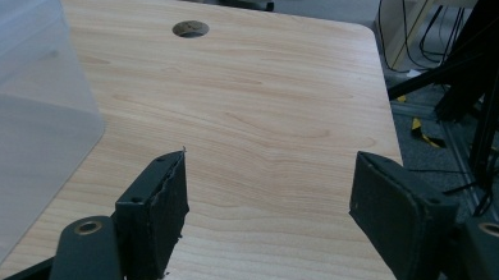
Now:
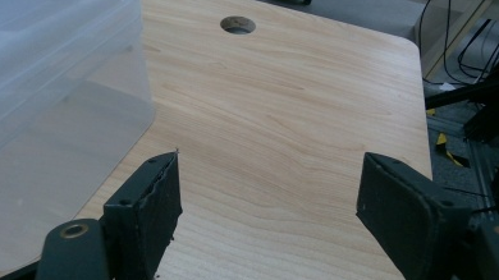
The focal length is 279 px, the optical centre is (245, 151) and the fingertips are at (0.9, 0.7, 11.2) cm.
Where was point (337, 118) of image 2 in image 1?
[298, 107]
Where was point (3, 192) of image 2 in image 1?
out of view
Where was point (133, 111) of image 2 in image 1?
[76, 124]
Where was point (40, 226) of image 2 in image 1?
out of view
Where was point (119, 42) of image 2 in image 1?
[38, 47]
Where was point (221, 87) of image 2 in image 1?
[176, 91]
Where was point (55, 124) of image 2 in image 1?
out of view
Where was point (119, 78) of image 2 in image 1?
[49, 88]
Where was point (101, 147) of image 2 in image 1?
[39, 166]
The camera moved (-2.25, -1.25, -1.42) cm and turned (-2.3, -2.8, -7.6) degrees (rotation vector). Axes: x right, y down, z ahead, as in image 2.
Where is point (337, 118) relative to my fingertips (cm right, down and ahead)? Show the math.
Match in image 1: (298, 107)
Lens distortion: small
Without the rotation = (298, 107) rotated by (2.3, 2.8, 7.6) degrees = (319, 103)
Disparity in x = 319 - 337 = -18 px
Pixels from centre = 319 - 245 = 74 px
Depth = (focal length * move right - pixels from centre * move ahead) / disparity = (279 * (-2.25) - 74 * (-1.42)) / (-18) = (-627.75 - (-105.08)) / (-18) = -522.67 / (-18) = 29.0 cm
Right of the camera = (x - centre x) * depth / focal length = (337 - 245) * 29.0 / 279 = 9.6 cm
Down from the camera = (y - centre y) * depth / focal length = (118 - 151) * 29.0 / 279 = -3.4 cm
From the fingertips = (right, down, depth) - fingertips = (9.6, -3.4, 29.0) - (0.9, 0.7, 11.2) = (8.7, -4.1, 17.8) cm
Between the fingers? no
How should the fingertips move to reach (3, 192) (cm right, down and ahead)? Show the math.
Match in image 1: out of view, so can't triangulate
Estimated depth ~ 14.5 cm
Right of the camera = (x - centre x) * depth / focal length = (3 - 245) * 14.5 / 279 = -12.6 cm
Down from the camera = (y - centre y) * depth / focal length = (192 - 151) * 14.5 / 279 = 2.1 cm
From the fingertips = (right, down, depth) - fingertips = (-12.6, 2.1, 14.5) - (0.9, 0.7, 11.2) = (-13.5, 1.4, 3.3) cm
Between the fingers? no
